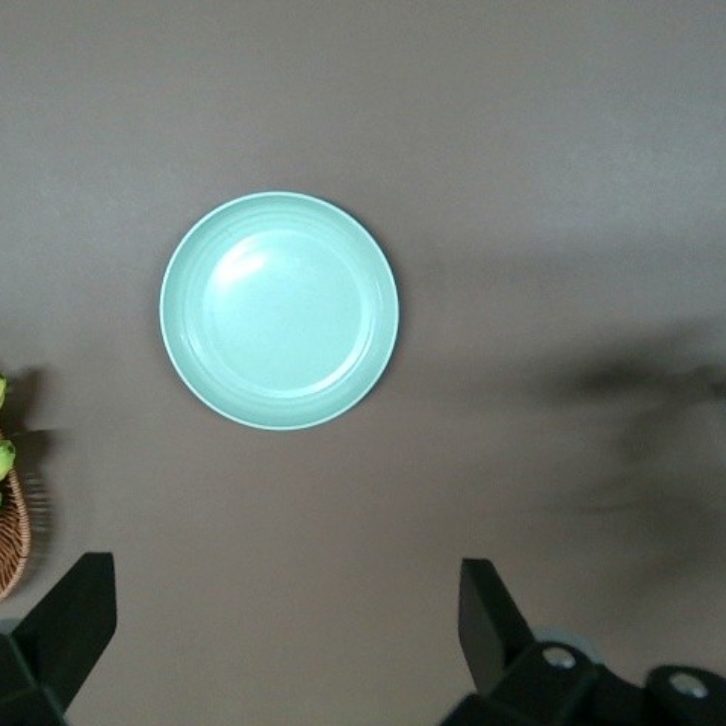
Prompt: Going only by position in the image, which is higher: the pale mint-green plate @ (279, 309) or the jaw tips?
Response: The pale mint-green plate @ (279, 309)

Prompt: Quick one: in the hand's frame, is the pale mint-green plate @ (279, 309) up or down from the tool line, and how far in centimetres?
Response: Up: 8.4 cm

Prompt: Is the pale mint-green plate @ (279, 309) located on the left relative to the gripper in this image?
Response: Yes

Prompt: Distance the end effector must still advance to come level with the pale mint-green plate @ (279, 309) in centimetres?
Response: Approximately 34.8 cm

